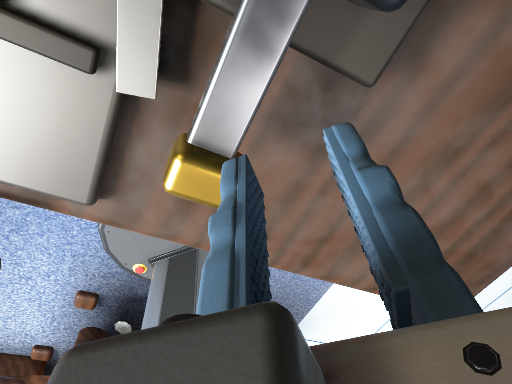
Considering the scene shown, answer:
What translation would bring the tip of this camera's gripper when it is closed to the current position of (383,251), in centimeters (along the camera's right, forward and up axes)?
(2.9, -6.4, -2.2)

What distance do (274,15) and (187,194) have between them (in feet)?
0.389

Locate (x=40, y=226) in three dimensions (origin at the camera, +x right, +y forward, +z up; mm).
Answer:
(-853, 1251, -137)

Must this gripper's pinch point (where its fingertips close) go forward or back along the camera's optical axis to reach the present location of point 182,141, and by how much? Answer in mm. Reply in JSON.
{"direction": "forward", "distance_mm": 73}

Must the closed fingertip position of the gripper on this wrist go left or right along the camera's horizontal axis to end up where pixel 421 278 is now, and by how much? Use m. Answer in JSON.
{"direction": "right", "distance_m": 0.033}

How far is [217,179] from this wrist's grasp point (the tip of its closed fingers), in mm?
74

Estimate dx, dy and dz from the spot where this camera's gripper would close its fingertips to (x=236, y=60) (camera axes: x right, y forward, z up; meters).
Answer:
(-0.012, 0.046, 0.068)

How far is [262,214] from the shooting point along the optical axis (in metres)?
0.122

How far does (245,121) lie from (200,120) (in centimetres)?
2.9

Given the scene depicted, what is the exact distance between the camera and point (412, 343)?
0.047m

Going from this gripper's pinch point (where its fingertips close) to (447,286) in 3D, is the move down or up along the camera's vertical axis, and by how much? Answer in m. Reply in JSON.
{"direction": "down", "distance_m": 0.026}

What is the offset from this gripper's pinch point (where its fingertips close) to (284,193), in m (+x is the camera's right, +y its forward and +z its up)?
(0.029, 0.185, -0.010)

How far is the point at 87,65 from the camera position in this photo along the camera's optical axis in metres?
0.214

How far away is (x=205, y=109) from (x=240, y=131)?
27 millimetres

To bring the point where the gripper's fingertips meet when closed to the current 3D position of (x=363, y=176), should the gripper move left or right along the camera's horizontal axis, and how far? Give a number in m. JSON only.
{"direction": "right", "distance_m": 0.031}

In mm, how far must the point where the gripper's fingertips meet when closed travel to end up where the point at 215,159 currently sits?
76

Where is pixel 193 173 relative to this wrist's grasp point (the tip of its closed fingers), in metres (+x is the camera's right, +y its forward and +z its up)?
(-0.040, 0.065, 0.004)

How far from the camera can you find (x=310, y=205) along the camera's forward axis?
1.097 feet

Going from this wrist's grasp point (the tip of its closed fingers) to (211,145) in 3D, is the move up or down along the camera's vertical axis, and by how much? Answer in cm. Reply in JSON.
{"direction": "up", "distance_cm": 2.3}

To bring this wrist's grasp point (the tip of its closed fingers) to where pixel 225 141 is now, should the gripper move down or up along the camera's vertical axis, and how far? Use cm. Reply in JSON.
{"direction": "up", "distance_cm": 2.6}
